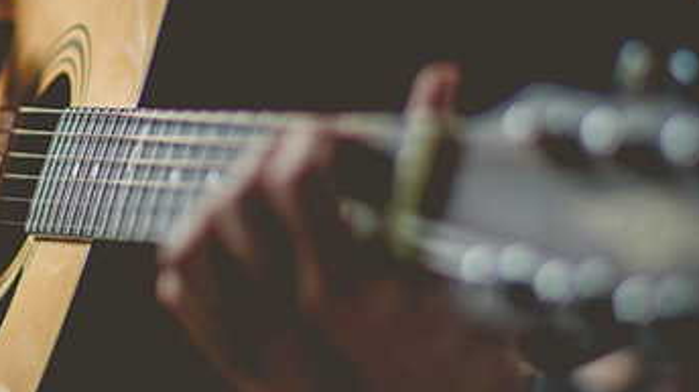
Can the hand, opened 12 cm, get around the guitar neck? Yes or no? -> Yes.
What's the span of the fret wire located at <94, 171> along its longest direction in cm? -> 5.5
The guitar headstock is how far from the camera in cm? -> 33.7
